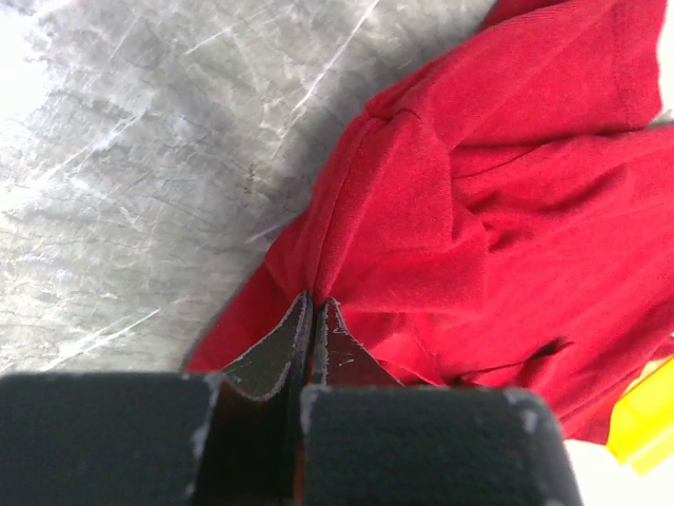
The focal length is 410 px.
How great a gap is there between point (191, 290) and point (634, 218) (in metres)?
0.30

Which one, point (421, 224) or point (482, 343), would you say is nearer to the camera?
point (421, 224)

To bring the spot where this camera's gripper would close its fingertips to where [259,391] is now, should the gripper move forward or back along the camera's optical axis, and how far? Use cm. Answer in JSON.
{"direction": "back", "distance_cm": 8.1}

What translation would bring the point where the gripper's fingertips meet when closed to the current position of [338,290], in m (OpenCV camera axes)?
(0.007, -0.003, 0.025)

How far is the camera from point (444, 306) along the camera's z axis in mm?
184

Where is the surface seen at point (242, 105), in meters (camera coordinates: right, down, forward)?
(-0.033, -0.053, 0.145)

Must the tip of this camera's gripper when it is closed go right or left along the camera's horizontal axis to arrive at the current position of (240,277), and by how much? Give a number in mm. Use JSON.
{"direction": "left", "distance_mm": 37}

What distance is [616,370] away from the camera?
0.41 metres

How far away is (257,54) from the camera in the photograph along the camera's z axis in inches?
5.39

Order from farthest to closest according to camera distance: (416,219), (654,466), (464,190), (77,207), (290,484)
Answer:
(654,466) → (464,190) → (416,219) → (77,207) → (290,484)

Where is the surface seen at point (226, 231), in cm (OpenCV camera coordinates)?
(-4.5, -1.0, 17.1)

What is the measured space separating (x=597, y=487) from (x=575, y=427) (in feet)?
1.40

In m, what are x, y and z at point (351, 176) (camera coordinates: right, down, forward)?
(0.006, -0.029, 0.151)

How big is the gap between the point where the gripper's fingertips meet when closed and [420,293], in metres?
0.05

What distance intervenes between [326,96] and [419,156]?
4.2 centimetres

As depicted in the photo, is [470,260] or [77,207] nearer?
[77,207]

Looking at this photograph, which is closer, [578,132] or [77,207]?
[77,207]

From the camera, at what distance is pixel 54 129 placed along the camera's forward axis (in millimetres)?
126

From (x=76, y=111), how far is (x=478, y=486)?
0.14 m

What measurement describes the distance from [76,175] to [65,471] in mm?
132

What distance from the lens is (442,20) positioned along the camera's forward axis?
156mm

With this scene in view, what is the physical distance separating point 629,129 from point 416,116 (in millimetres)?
153

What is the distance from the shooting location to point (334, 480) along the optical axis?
0.096ft

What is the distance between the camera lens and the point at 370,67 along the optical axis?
155mm

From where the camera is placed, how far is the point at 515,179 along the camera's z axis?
8.12 inches

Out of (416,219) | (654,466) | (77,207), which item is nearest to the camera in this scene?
(77,207)

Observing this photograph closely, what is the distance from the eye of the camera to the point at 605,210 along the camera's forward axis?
24.5 centimetres
